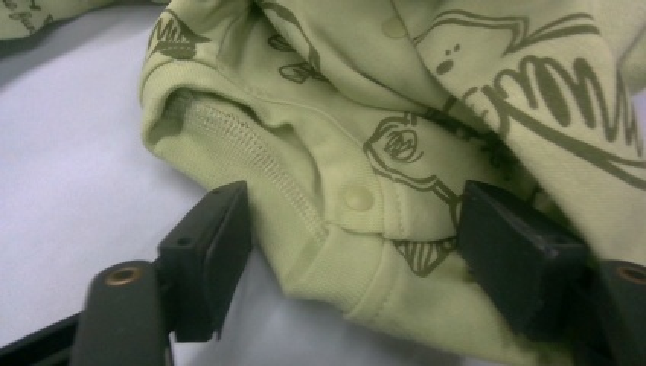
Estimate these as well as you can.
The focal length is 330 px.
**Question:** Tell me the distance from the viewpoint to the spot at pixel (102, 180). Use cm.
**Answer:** I'd estimate 11 cm.

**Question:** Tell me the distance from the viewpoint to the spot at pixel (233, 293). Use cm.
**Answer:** I'd estimate 9 cm.

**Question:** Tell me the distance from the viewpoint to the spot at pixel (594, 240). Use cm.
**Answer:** I'd estimate 6 cm.

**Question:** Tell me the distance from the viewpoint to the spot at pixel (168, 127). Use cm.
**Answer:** I'd estimate 10 cm.

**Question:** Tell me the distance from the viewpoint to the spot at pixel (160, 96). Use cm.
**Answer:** I'd estimate 9 cm.

